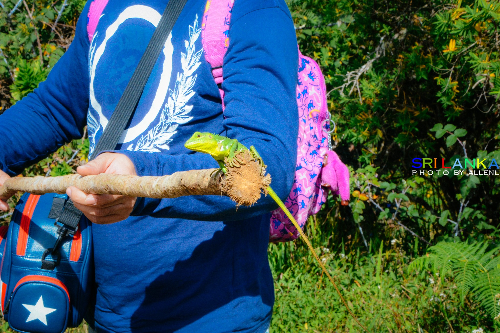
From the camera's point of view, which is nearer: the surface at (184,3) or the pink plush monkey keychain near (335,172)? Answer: the surface at (184,3)
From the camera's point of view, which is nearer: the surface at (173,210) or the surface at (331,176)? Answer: the surface at (173,210)
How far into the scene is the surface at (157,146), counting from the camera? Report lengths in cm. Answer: ~80.6 cm
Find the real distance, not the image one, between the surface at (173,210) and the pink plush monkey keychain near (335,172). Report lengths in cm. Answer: ~44.1 cm
